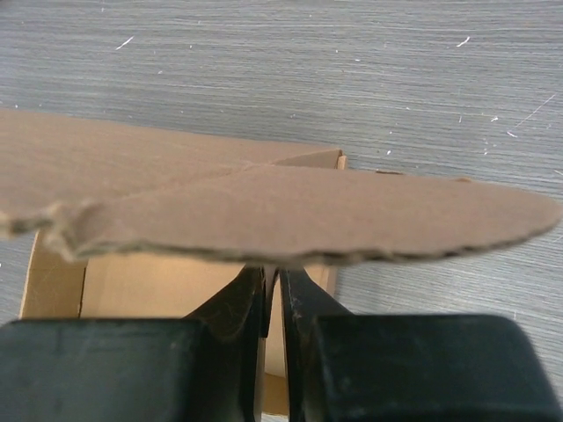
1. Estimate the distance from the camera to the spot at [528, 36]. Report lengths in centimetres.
27.9
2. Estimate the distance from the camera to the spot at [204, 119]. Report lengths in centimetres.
34.6
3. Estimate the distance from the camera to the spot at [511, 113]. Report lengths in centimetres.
27.7
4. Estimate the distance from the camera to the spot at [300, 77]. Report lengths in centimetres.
32.5
